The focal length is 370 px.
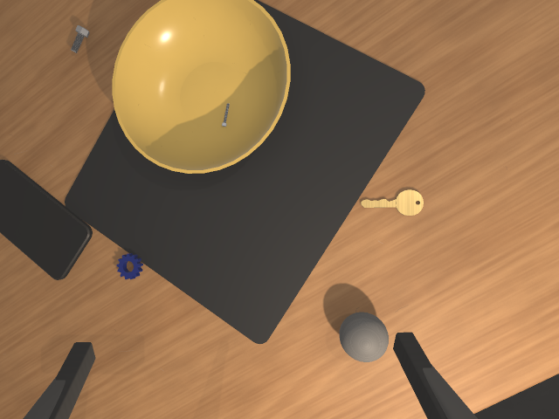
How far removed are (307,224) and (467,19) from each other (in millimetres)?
240

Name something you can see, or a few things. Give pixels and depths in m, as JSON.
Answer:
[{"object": "phone", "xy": [32, 219], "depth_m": 0.401}, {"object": "key", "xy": [400, 202], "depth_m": 0.354}, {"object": "ball", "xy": [363, 337], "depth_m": 0.318}, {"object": "bowl", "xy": [198, 81], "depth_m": 0.380}, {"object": "bolt", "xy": [225, 115], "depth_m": 0.372}, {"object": "gear", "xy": [124, 269], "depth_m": 0.386}]

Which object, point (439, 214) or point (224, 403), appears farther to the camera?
point (224, 403)

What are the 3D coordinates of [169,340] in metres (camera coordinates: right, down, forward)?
(-0.119, 0.140, 0.385)

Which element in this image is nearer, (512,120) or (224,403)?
(512,120)

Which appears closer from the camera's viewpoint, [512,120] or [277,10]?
[512,120]

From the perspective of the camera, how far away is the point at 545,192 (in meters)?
0.341

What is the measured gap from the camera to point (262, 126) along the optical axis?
1.156 feet

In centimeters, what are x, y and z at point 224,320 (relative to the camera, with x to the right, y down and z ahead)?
(-5.8, 11.5, 37.6)

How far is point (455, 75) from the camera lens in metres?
0.353

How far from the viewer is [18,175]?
0.404 meters

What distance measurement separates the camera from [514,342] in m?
0.342

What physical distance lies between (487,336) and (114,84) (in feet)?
1.374

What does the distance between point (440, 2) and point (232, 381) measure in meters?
0.422

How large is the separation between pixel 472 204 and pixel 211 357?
29.4cm

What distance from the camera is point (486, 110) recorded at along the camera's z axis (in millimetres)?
349

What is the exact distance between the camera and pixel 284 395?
1.207ft

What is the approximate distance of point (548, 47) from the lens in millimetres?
343
